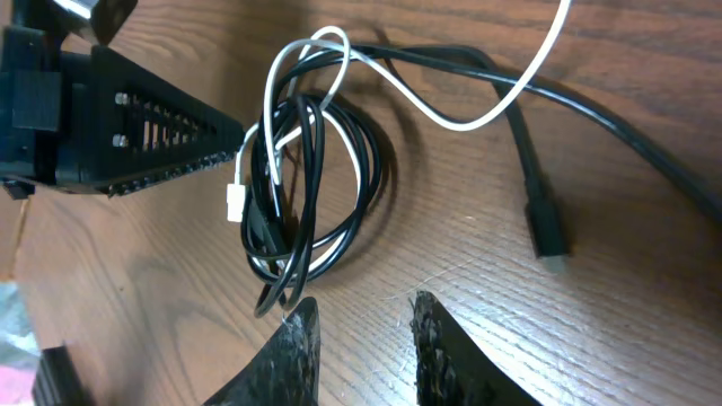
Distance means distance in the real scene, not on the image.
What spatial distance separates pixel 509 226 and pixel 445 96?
0.07 metres

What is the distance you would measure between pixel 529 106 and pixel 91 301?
19.69 inches

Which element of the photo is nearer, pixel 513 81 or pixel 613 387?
pixel 613 387

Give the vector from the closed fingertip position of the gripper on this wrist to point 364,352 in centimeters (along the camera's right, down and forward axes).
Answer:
(0.4, 4.2, 9.1)

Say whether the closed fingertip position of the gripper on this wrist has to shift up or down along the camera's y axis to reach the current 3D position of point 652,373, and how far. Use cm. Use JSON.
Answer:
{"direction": "down", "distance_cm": 2.1}

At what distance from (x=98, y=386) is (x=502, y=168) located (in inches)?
18.15

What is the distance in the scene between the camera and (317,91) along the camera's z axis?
0.23 metres

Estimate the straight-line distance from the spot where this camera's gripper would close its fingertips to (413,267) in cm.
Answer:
8.4

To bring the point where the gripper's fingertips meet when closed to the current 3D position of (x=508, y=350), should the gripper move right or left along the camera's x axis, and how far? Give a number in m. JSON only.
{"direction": "right", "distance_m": 0.060}

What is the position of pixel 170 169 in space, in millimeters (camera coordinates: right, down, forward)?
(-105, -18, 206)

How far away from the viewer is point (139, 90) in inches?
7.19

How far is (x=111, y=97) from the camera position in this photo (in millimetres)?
171

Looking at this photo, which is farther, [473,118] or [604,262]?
[473,118]

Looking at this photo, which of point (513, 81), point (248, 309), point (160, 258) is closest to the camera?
point (513, 81)

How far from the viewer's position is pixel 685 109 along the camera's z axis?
120 millimetres

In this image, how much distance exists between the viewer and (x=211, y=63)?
321mm

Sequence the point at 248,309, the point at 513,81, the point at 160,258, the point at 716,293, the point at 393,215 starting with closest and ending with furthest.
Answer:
the point at 716,293, the point at 513,81, the point at 393,215, the point at 248,309, the point at 160,258

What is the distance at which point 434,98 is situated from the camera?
7.04 inches

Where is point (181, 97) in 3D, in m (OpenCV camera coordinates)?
(-0.095, -0.056, 0.195)

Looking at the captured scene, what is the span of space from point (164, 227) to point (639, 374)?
1.150 feet

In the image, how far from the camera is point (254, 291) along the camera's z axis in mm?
245

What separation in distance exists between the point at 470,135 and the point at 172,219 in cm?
27.8

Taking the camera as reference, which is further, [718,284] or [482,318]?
[482,318]

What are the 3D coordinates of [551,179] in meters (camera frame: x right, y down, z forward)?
(0.076, -0.008, 0.143)

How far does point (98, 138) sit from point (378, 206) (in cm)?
13.6

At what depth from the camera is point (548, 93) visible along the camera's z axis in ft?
0.47

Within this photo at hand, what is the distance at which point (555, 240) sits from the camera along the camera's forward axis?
0.13 metres
